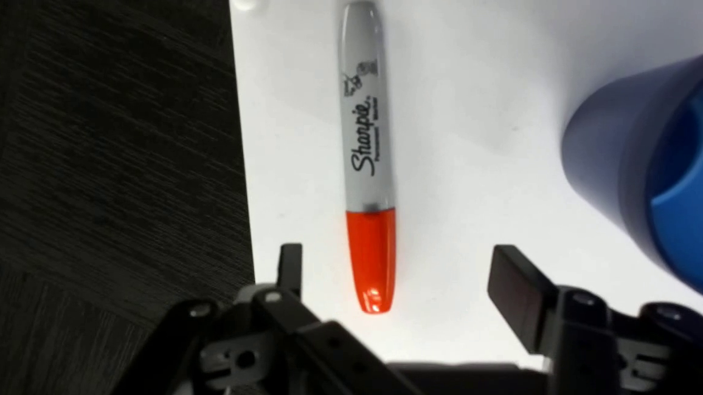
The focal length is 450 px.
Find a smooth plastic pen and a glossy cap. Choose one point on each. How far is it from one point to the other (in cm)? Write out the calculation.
Smooth plastic pen: pixel (363, 146), depth: about 20.1 cm
Glossy cap: pixel (372, 261), depth: about 21.2 cm
Difference across the image: about 5.3 cm
Depth difference = 21.2 - 20.1 = 1.1 cm
Total distance = sqrt(difference across the image^2 + depth difference^2) = sqrt(5.3^2 + 1.1^2) = 5.4 cm
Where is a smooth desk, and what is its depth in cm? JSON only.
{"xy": [465, 207], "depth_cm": 20.7}
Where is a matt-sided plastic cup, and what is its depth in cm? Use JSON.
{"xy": [603, 146], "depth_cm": 15.1}
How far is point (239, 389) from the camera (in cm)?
98.7
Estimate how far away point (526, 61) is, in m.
0.188
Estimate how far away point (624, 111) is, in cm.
14.6
